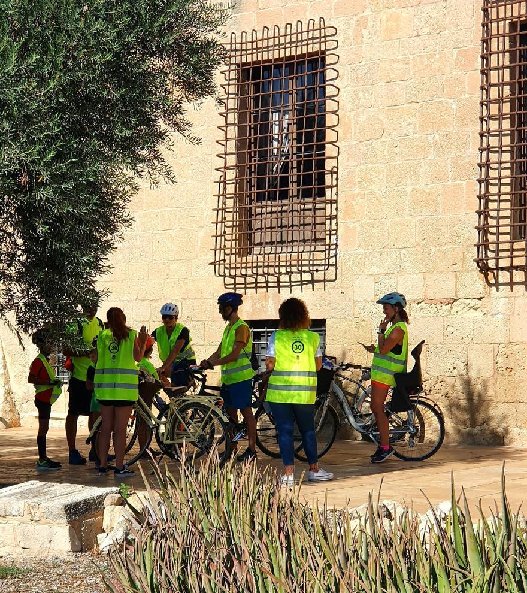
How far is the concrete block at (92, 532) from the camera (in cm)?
643.8
